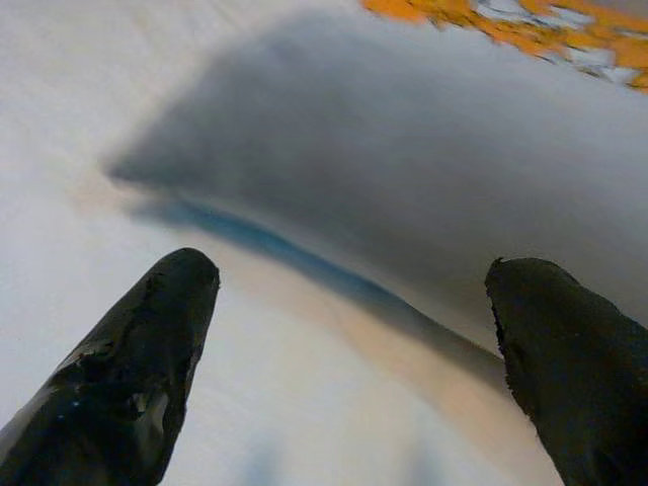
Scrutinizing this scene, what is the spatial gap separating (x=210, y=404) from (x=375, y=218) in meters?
0.136

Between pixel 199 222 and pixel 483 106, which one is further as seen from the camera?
pixel 199 222

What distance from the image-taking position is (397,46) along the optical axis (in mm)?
231

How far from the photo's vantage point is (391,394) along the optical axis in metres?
0.242

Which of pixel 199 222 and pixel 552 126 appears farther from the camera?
pixel 199 222

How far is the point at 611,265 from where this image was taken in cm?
17.8

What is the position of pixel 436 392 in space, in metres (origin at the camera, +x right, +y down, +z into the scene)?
(0.068, 0.093, 0.245)

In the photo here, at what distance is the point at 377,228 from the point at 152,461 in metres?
0.175

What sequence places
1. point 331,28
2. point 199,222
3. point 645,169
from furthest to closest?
1. point 199,222
2. point 331,28
3. point 645,169

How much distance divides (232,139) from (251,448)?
0.172 metres

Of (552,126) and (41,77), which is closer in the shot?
(552,126)

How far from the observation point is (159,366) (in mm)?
66

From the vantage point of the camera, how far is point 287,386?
0.236m

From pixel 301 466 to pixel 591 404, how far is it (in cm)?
18.2

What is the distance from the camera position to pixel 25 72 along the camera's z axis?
0.415m

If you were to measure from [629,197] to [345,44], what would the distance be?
0.537 ft

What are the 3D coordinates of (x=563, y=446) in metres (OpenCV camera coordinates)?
(0.042, 0.036, 0.071)

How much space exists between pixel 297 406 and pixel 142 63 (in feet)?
1.404

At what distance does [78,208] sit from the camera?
300mm

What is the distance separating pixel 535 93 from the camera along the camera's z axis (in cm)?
21.0

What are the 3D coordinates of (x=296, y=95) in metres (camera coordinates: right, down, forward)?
(-0.015, -0.080, 0.229)

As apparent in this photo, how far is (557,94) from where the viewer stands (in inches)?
8.36

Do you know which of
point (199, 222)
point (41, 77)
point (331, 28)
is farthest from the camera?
point (41, 77)
